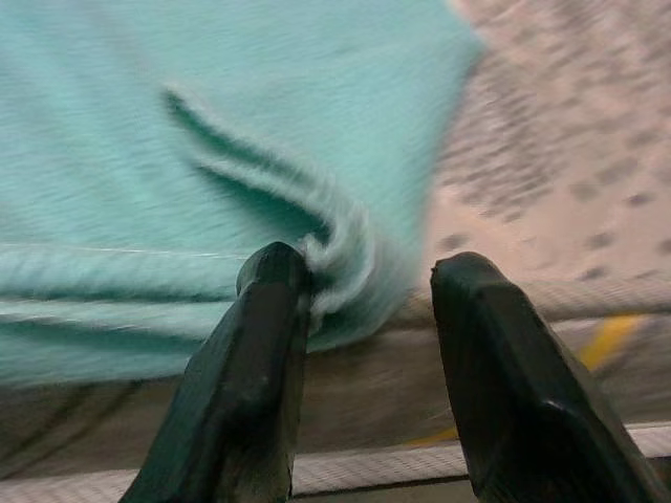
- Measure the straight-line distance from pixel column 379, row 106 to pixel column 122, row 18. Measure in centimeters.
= 9.4
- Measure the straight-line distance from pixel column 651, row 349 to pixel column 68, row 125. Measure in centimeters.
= 18.2
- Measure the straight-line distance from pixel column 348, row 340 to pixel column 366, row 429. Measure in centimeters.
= 4.8
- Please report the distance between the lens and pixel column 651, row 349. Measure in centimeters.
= 13.3
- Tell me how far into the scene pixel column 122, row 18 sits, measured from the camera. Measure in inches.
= 5.8
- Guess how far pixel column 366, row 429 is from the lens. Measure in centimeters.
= 13.3
